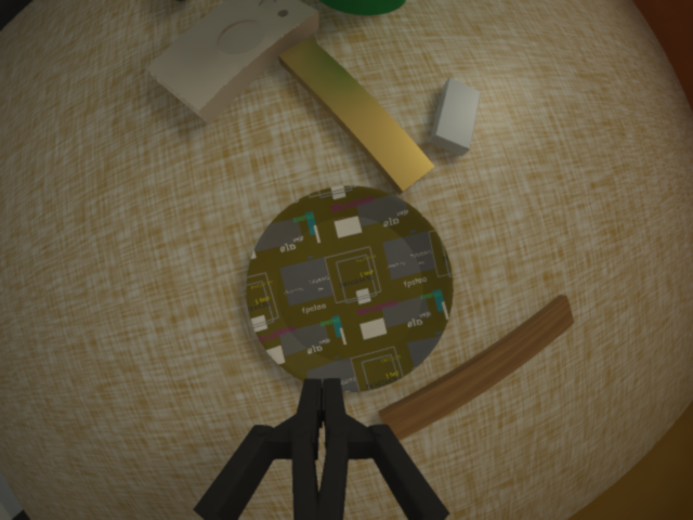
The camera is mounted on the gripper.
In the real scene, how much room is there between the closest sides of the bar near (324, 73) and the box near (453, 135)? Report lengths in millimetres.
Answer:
16 mm
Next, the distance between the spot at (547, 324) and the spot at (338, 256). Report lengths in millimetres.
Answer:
188 mm
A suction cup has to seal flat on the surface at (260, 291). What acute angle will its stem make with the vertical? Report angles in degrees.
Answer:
30 deg
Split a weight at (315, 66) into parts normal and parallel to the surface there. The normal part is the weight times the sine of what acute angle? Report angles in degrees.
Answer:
90 deg
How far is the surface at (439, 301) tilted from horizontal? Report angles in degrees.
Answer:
30 deg
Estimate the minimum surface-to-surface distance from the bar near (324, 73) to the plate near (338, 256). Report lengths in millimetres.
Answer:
6 mm
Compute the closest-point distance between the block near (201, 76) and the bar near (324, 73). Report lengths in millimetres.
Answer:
4 mm
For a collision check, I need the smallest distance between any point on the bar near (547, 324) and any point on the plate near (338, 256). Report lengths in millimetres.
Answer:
24 mm
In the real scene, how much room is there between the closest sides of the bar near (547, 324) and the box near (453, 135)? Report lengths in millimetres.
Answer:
150 mm
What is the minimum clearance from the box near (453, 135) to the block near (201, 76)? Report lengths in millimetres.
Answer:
124 mm
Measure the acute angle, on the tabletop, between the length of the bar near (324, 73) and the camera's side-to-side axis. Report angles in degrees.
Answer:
51 deg
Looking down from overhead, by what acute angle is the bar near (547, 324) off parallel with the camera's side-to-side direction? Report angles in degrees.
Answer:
27 deg
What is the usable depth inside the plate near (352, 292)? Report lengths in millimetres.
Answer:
11 mm
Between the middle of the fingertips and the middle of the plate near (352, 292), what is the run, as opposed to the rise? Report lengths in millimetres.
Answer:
42 mm
